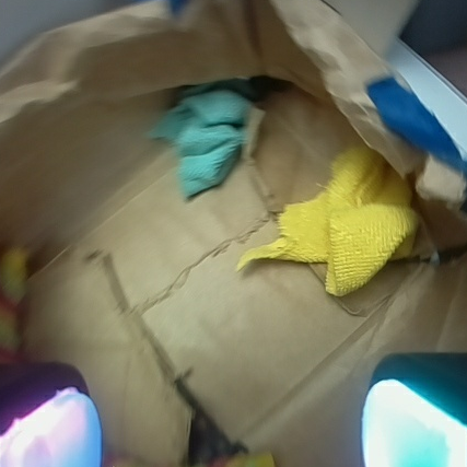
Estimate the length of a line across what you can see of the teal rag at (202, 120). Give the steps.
True size ≈ 5.4 cm
Opposite edges: (185, 91), (231, 168)
Size in pixels = √((231 - 185)² + (168 - 91)²) = 90 px
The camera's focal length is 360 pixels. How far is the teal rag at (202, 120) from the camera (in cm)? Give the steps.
Depth = focal length · true size / size in pixels = 360 · 5.4 / 90 = 21.6 cm
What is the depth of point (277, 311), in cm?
21.3
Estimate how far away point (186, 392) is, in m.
0.20
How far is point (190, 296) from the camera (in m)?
0.22
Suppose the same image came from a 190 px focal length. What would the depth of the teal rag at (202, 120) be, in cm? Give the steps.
Depth = focal length · true size / size in pixels = 190 · 5.4 / 90 = 11.4 cm
